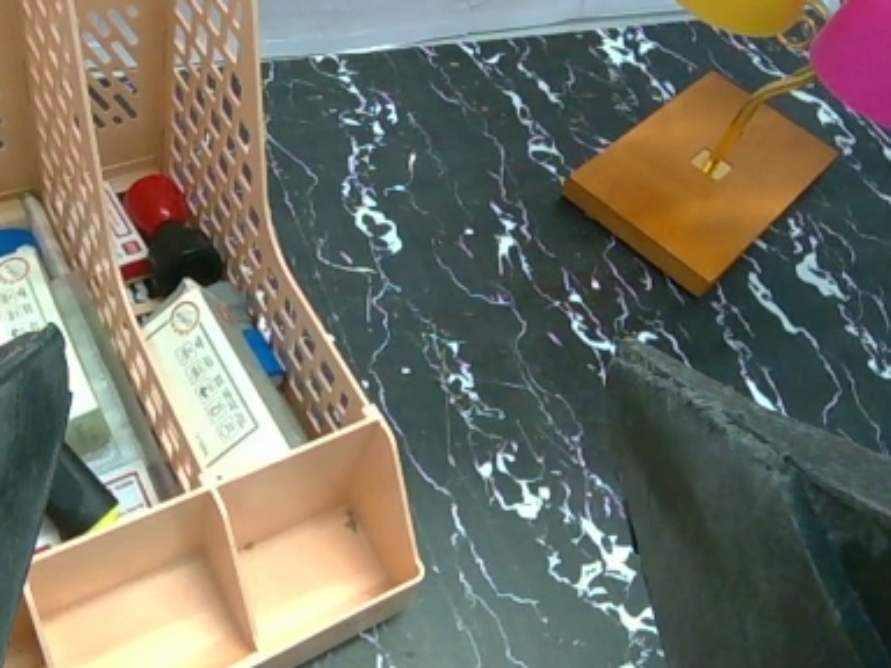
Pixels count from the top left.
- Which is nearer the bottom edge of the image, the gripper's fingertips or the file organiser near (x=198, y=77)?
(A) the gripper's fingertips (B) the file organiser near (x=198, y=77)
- A
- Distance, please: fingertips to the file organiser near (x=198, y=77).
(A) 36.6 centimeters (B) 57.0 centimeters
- A
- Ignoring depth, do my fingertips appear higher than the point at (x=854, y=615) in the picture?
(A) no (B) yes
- B
